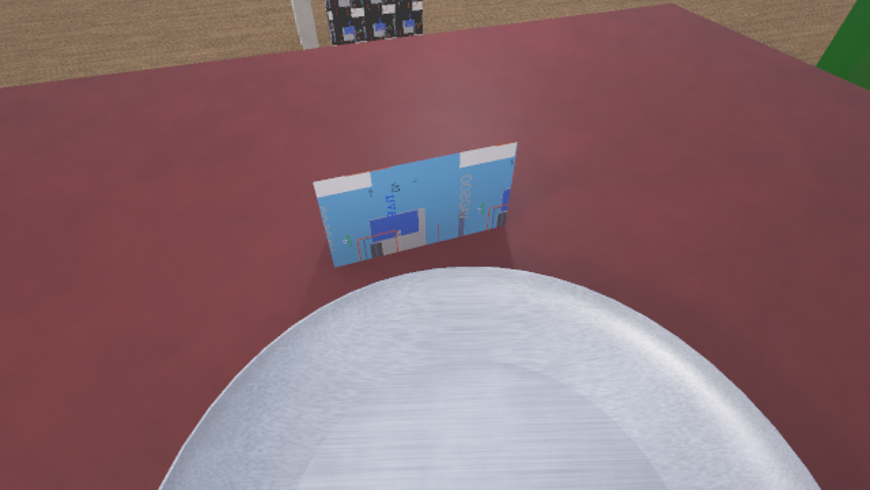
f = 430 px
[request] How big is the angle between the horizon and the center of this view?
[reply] Approx. 45 degrees.
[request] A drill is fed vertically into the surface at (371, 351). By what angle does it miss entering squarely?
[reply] Approx. 21 degrees.
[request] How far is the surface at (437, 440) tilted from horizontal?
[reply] Approx. 0 degrees.
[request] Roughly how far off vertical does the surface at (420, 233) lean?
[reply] Approx. 0 degrees.
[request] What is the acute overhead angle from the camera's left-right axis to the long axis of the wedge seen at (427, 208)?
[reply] Approx. 19 degrees.
